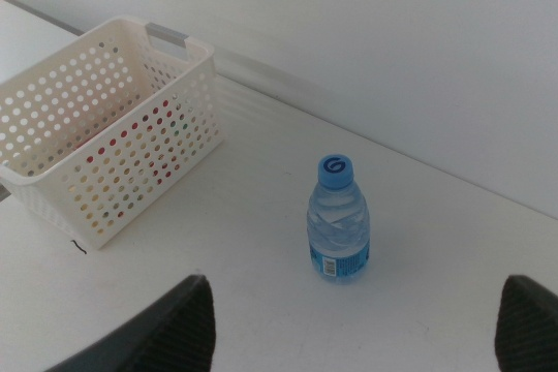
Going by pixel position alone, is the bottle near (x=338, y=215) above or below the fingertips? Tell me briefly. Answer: In the camera image, the bottle near (x=338, y=215) is above the fingertips.
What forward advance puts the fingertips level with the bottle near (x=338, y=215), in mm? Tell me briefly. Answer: Looking down the gripper's axis, the fingertips are behind the bottle near (x=338, y=215) by 295 mm.
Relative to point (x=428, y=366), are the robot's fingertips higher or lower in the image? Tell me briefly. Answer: The robot's fingertips are higher in the image.
